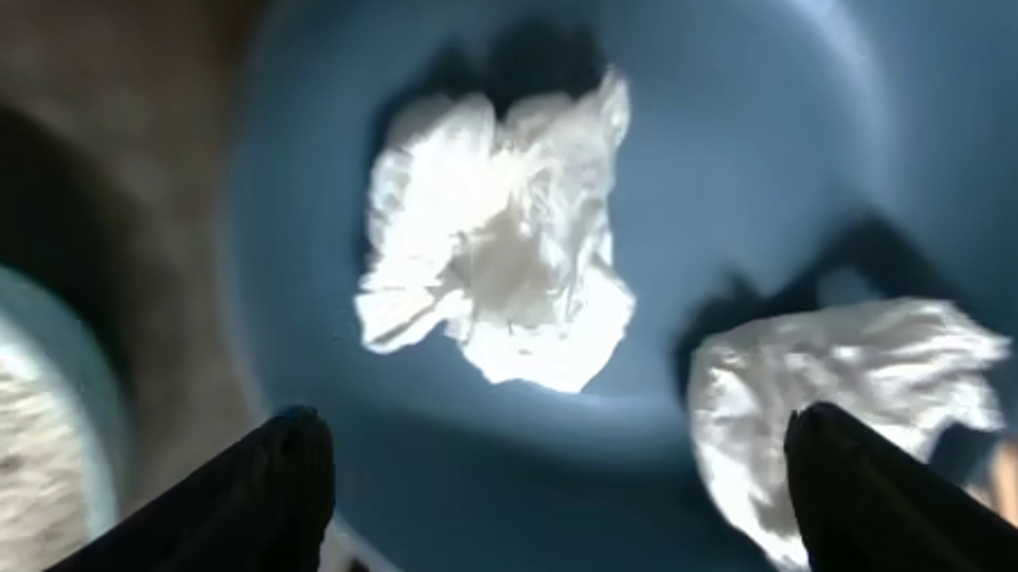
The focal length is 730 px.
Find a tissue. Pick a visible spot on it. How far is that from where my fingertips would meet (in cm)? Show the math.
Where the fingertips would meet: at (547, 444), depth ~ 9.5 cm
Tissue: at (492, 242), depth ~ 17.1 cm
Ahead = object depth - fingertip depth = 17.1 - 9.5 = 7.6 cm
Right of the fingertips ~ -1.4 cm
Down from the fingertips ~ -2.1 cm
Distance = sqrt(ahead**2 + right**2 + down**2) = sqrt(7.6**2 + (-1.4)**2 + (-2.1)**2) = 8.0 cm
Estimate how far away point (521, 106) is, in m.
0.172
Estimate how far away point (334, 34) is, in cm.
15.8
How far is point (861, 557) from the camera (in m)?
0.077
